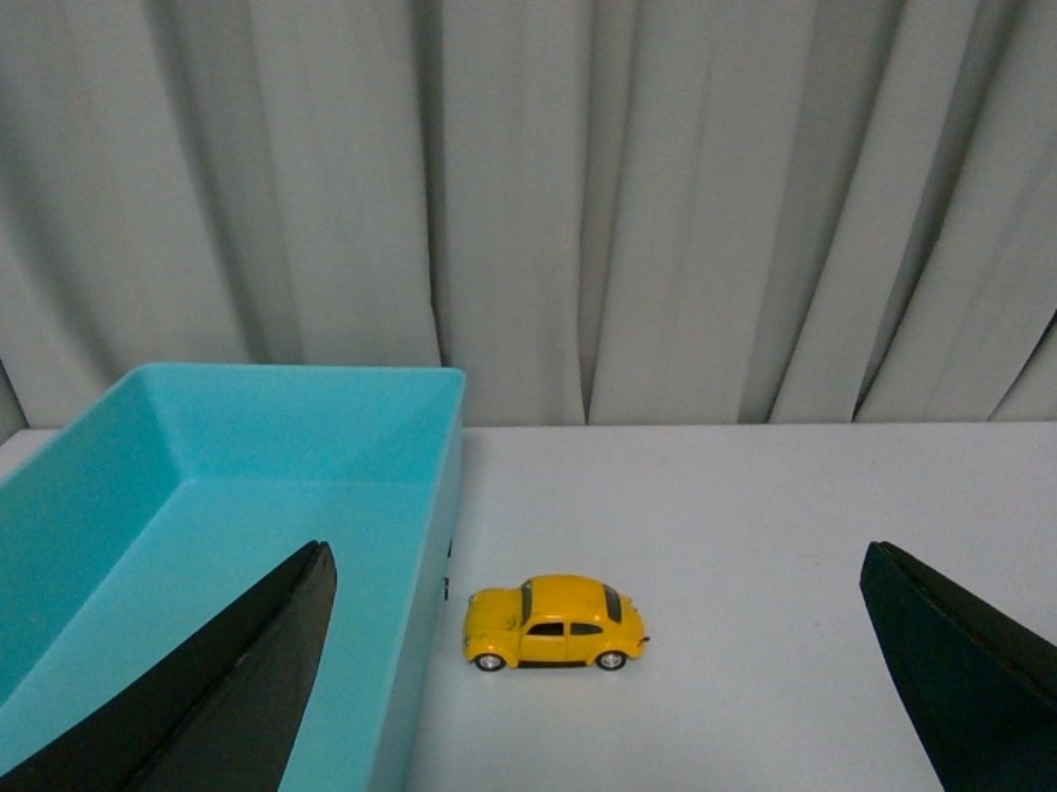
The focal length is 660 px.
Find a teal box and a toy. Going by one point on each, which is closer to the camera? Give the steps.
Teal box: at (200, 471), depth ≈ 50.6 cm
Toy: at (564, 619), depth ≈ 35.5 cm
Compare the depths: 35.5 < 50.6
Closer to the camera: toy
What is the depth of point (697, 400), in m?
0.570
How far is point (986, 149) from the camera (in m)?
0.448
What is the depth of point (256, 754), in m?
0.078
